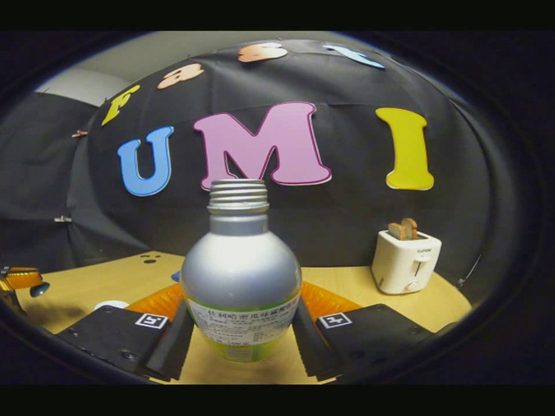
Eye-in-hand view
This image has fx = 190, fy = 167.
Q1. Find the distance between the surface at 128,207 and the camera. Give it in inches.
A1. ~22.0 in

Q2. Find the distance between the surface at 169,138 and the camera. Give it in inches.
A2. ~19.1 in

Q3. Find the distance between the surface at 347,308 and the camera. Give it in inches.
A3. ~3.3 in

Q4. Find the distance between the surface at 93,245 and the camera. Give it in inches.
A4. ~18.3 in

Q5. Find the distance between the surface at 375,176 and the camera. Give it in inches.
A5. ~17.3 in

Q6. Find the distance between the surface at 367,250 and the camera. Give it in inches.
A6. ~19.9 in

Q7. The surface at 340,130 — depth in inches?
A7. ~16.9 in

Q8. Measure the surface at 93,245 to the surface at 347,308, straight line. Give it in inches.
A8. ~35.5 in

